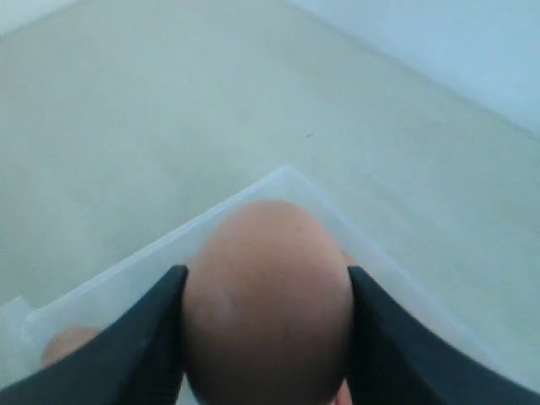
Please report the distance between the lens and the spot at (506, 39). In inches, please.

approx. 15.7 inches

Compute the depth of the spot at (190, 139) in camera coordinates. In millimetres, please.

approx. 486 millimetres

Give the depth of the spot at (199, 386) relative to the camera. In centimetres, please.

approx. 9.4 centimetres

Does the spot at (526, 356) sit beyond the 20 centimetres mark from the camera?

yes

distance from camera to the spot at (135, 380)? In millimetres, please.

approx. 71 millimetres

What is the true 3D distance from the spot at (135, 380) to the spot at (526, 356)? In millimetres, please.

approx. 343 millimetres

